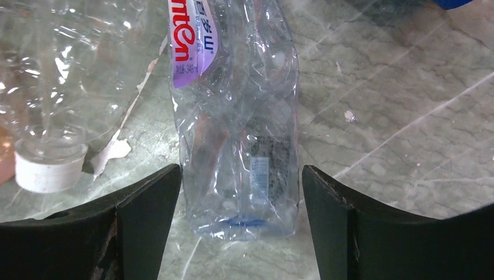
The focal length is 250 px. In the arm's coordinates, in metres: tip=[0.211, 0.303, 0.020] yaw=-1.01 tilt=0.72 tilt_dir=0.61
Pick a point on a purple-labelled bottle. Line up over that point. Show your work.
Purple-labelled bottle: pixel (239, 146)
Going straight down, the gripper lands at: (242, 167)
Gap right in the picture ≈ -0.002 m
Gap up in the picture ≈ 0.013 m
Picture right, in the arm's axes = (cos(yaw), sin(yaw)) = (cos(-1.01), sin(-1.01)) = (0.532, -0.847)
Picture up, in the arm's axes = (-sin(yaw), cos(yaw)) = (0.847, 0.532)
Move = gap right × picture right + gap up × picture up = -0.002 × (0.532, -0.847) + 0.013 × (0.847, 0.532) = (0.010, 0.009) m
Goal = tip + move = (0.211, 0.303) + (0.010, 0.009) = (0.221, 0.312) m
Length of the move = √(0.010² + 0.009²) = 0.013 m
Lined up to begin with (within 0.02 m)? 0.013 < 0.02, so yes
